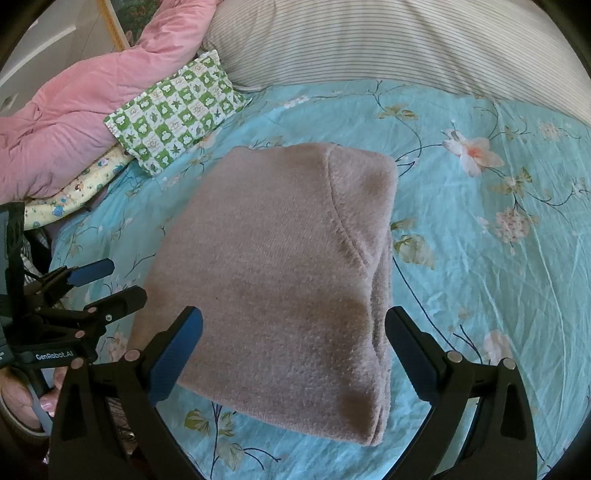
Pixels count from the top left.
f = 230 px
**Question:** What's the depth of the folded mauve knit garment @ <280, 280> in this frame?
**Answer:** around 15.2cm

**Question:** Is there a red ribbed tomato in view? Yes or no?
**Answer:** no

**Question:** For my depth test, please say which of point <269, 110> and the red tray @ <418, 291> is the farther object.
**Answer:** red tray not found

